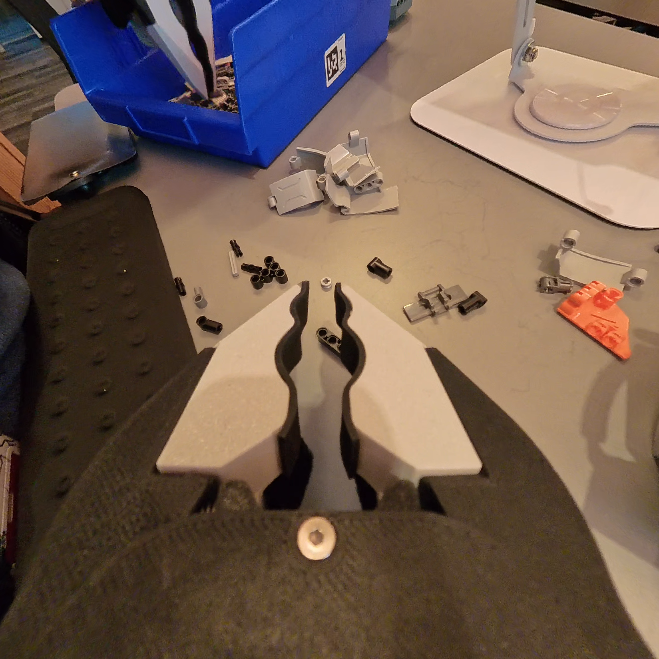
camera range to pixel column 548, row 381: 17.2 centimetres
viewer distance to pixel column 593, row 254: 20.3 centimetres
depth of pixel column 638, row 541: 13.8 centimetres
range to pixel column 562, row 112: 25.4 centimetres
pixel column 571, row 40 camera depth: 32.3 centimetres
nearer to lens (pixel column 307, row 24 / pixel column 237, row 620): pixel column 237, row 620
